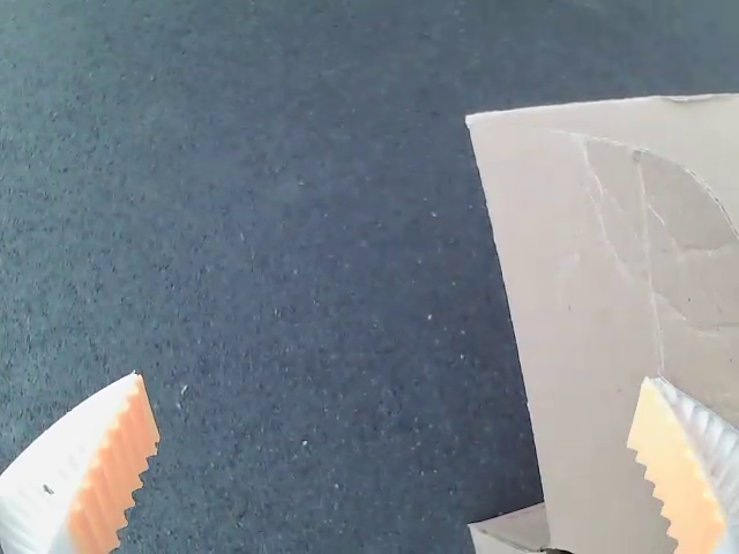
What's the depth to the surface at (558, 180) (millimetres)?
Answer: 185 millimetres.
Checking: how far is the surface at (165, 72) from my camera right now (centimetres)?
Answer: 29.8 centimetres.
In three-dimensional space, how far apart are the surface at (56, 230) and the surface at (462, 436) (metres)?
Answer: 0.215 metres.
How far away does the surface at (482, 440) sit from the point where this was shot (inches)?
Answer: 10.4 inches.
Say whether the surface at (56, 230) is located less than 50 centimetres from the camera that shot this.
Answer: Yes.
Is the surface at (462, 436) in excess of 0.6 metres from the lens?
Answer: No.
